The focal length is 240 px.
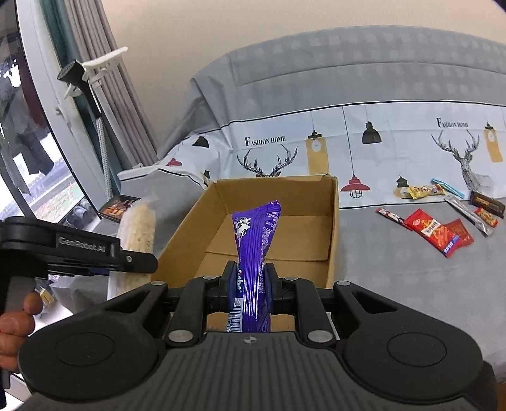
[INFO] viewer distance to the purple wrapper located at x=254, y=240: 5.6 in
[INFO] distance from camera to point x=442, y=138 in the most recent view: 19.5 in
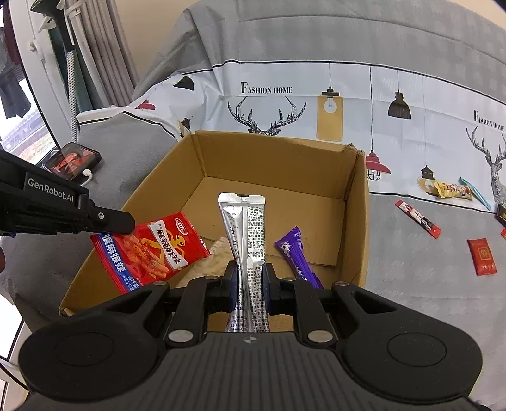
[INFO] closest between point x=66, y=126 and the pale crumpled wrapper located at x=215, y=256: the pale crumpled wrapper located at x=215, y=256
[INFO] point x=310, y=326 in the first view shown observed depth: 2.4 in
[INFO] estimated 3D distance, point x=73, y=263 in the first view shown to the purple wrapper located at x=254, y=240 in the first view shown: 4.7 in
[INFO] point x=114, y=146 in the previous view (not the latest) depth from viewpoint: 33.2 in
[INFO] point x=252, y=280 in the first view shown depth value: 4.8 in
